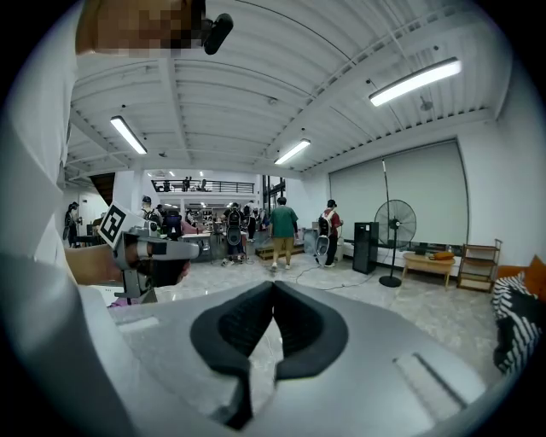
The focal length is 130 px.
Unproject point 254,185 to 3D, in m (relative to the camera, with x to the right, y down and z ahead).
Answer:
(-1.062, -1.688, 6.587)

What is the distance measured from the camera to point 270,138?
8.452 feet

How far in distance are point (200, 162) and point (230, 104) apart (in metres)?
2.204

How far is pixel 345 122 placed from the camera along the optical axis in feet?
6.307

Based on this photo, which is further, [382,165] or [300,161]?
[300,161]

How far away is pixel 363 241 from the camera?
7.507 feet

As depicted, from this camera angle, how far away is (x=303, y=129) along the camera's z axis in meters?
2.230

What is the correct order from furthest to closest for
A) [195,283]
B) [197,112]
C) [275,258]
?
[275,258], [195,283], [197,112]

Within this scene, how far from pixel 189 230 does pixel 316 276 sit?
11.472 ft

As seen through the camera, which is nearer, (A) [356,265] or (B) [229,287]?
(B) [229,287]

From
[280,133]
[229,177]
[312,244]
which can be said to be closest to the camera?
[280,133]

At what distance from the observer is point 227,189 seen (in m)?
6.183

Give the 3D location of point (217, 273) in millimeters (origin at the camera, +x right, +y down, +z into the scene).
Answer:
(-1237, 1214, 2534)

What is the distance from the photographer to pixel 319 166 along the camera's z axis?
13.398 feet

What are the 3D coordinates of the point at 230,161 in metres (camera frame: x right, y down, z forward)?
(-1.324, -1.683, 3.569)

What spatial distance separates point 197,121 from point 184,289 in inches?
115.57

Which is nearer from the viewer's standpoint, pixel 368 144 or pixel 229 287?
pixel 229 287

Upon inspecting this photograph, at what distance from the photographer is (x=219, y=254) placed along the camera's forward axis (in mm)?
3510

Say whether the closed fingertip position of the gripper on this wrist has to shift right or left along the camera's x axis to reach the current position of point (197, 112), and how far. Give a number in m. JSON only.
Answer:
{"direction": "left", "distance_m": 1.237}

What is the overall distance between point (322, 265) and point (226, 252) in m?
2.547

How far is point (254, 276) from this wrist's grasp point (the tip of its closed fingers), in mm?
2636

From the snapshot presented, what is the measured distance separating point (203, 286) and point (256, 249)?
2.126 m

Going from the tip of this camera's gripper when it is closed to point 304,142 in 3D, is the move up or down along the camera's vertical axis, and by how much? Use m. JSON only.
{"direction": "up", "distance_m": 1.442}

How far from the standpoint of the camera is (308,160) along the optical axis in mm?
3832

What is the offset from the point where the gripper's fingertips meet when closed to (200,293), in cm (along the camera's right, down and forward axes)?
(-121.1, 117.6, 163.7)

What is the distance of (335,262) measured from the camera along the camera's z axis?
304.1 cm

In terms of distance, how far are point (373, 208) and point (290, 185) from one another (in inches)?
141.33
